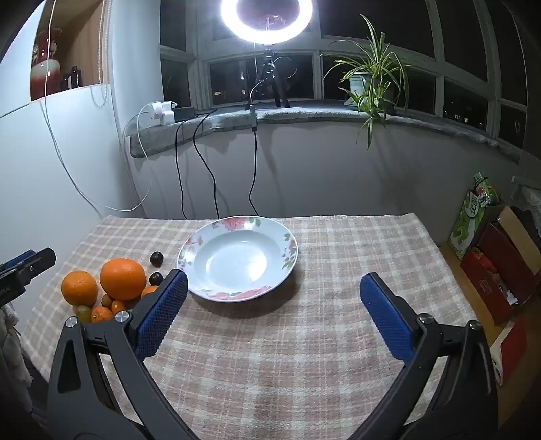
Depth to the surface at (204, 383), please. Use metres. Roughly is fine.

0.16 metres, roughly.

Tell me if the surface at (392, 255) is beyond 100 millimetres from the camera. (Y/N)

Y

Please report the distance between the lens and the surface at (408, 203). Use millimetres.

It's about 558 millimetres away.

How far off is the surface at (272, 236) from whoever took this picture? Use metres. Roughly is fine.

Approximately 0.33 metres.

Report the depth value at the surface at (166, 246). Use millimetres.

Maybe 356 millimetres.

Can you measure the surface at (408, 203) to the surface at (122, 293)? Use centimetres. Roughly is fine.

Just about 74 centimetres.

